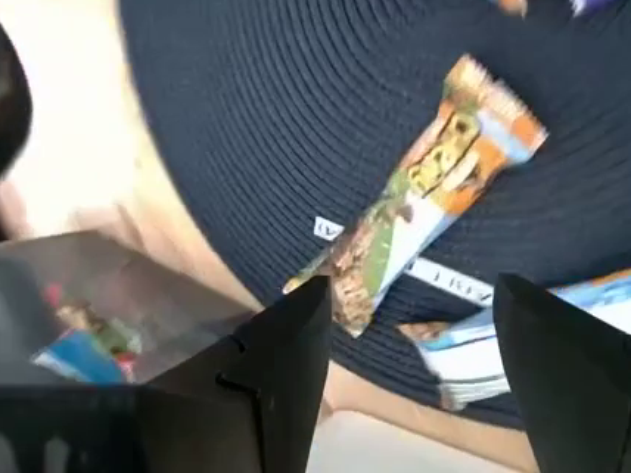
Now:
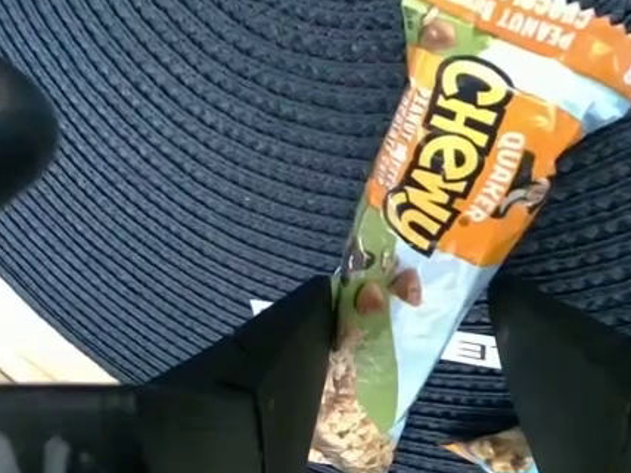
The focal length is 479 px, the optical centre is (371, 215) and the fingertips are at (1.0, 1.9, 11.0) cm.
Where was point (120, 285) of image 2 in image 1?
[239, 189]
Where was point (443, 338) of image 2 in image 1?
[417, 247]
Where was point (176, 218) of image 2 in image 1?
[289, 159]
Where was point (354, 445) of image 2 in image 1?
[350, 303]
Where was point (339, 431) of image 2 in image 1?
[346, 290]
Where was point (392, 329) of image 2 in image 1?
[392, 234]
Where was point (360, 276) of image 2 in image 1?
[384, 202]
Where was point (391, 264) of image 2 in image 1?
[401, 200]
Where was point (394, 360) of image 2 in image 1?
[389, 251]
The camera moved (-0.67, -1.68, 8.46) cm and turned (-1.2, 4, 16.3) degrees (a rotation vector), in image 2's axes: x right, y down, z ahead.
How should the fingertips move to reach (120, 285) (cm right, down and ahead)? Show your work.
Same point in image 1: (239, 189)
Lens distortion: small
Without the rotation = (239, 189) rotated by (1.2, -4, -16.3) degrees = (199, 222)
Parallax in x = 199 - 120 = 79 px
Pixels from centre = 199 - 371 = -172 px
Depth = (focal length * move right - pixels from centre * move ahead) / parallax = (479 * (-0.67) - (-172) * 8.46) / 79 = (-320.93 - (-1455.12)) / 79 = 1134.19 / 79 = 14.4 cm
Right of the camera = (x - centre x) * depth / focal length = (120 - 371) * 14.4 / 479 = -7.5 cm
Down from the camera = (y - centre y) * depth / focal length = (285 - 215) * 14.4 / 479 = 2.1 cm
Offset = (right, down, depth) - fingertips = (-7.5, 2.1, 14.4) - (1.0, 1.9, 11.0) = (-8.5, 0.2, 3.4) cm
Between the fingers? no
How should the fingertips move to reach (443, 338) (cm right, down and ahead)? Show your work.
Same point in image 1: (417, 247)
Lens distortion: small
Without the rotation = (417, 247) rotated by (1.2, -4, -16.3) degrees = (390, 228)
Parallax in y = 228 - 338 = -110 px
Pixels from centre = 228 - 215 = 13 px
Depth = (focal length * move down - pixels from centre * move ahead) / parallax = (479 * (-1.68) - 13 * 8.46) / (-110) = (-804.72 - 109.98) / (-110) = -914.7 / (-110) = 8.3 cm
Right of the camera = (x - centre x) * depth / focal length = (443 - 371) * 8.3 / 479 = 1.2 cm
Down from the camera = (y - centre y) * depth / focal length = (338 - 215) * 8.3 / 479 = 2.1 cm
Offset = (right, down, depth) - fingertips = (1.2, 2.1, 8.3) - (1.0, 1.9, 11.0) = (0.2, 0.2, -2.7) cm
Between the fingers? maybe
